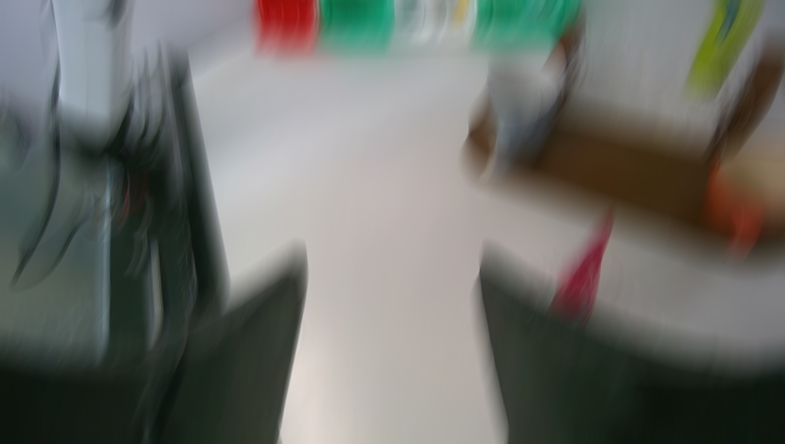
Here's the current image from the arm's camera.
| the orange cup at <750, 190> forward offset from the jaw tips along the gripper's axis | 5.1 in |
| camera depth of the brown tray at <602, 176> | 15.1 in |
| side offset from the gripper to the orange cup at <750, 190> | 10.8 in to the right |
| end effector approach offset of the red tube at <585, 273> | 1.9 in |
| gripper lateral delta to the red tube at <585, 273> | 4.6 in to the right |
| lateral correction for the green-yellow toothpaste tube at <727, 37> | right |
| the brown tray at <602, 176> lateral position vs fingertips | 7.9 in to the right |
